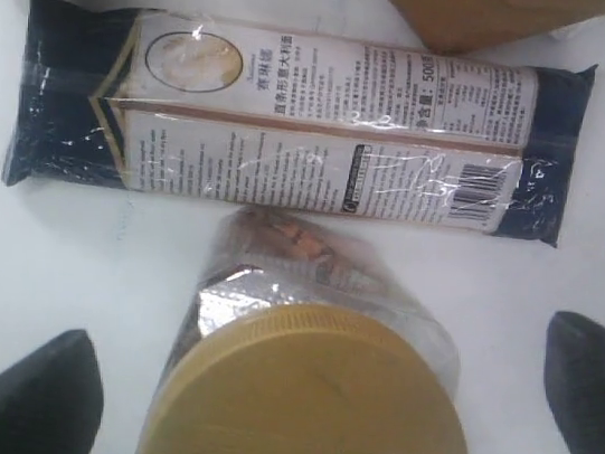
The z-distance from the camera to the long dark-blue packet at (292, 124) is 0.267 m.
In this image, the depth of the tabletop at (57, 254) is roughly 0.300 m.
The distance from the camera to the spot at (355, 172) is 0.281 m.
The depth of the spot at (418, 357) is 0.157 m.
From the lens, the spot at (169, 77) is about 0.261 m away.
